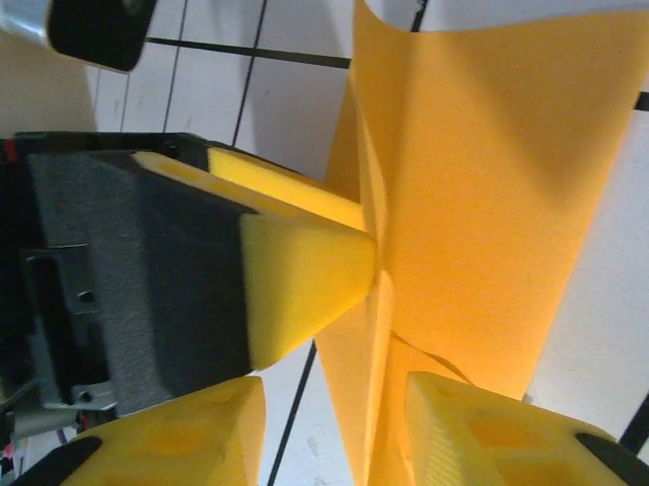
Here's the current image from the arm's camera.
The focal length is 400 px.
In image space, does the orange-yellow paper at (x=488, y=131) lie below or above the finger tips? above
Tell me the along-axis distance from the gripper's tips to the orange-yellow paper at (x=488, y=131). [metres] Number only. 0.050
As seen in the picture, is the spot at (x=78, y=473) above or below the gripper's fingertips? below
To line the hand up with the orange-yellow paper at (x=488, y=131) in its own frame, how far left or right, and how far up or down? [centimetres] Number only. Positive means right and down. [4.5, -5.1]
